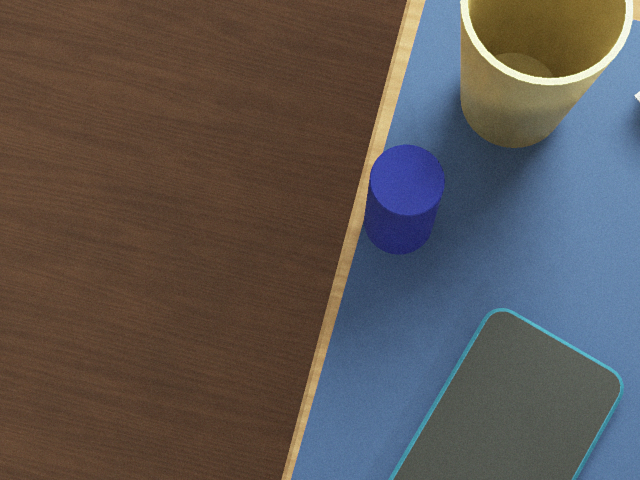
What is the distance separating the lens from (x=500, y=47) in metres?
0.782

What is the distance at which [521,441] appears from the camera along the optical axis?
0.733m

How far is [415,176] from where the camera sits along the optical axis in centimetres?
70.6

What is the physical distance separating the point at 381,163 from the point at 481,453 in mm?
143

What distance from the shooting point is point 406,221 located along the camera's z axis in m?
0.709

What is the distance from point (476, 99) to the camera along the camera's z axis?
73.3cm

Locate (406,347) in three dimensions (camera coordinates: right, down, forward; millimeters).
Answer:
(41, 51, 753)

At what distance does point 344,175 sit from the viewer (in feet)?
5.006

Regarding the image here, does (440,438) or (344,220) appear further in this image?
(344,220)

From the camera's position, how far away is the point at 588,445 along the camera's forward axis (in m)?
0.733

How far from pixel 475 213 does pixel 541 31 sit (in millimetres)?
93

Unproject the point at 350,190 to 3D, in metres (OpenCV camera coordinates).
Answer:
(0.029, -0.048, 1.522)

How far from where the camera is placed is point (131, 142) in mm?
1532

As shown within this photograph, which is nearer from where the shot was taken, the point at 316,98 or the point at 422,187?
the point at 422,187

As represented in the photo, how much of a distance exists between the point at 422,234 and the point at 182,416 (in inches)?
29.91

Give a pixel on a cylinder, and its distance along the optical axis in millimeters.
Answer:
[403, 198], 703 millimeters

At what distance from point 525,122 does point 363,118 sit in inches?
32.11

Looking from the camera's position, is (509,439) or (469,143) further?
(469,143)
